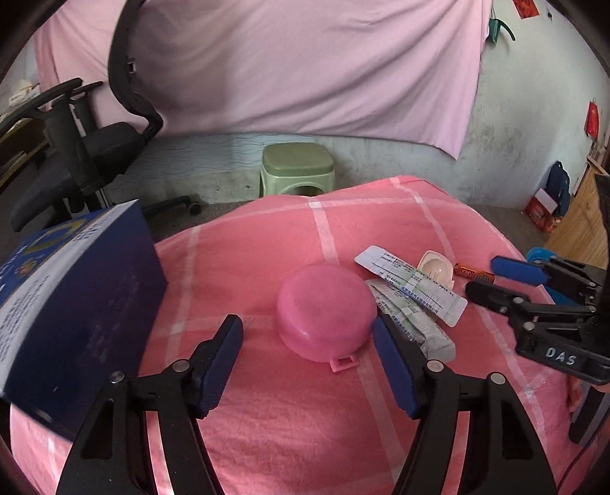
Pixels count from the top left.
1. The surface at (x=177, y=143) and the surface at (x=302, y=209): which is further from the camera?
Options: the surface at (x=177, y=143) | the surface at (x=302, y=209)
the surface at (x=177, y=143)
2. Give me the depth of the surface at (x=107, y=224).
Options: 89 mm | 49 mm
89 mm
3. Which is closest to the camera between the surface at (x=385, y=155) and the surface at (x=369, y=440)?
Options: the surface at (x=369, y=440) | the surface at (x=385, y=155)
the surface at (x=369, y=440)
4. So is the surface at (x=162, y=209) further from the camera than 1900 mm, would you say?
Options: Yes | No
No
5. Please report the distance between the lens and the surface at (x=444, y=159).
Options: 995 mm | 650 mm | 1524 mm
995 mm
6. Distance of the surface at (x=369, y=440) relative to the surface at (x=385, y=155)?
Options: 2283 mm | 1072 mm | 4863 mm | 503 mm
1072 mm
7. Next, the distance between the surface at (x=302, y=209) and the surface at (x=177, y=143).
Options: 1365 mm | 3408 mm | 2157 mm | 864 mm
864 mm
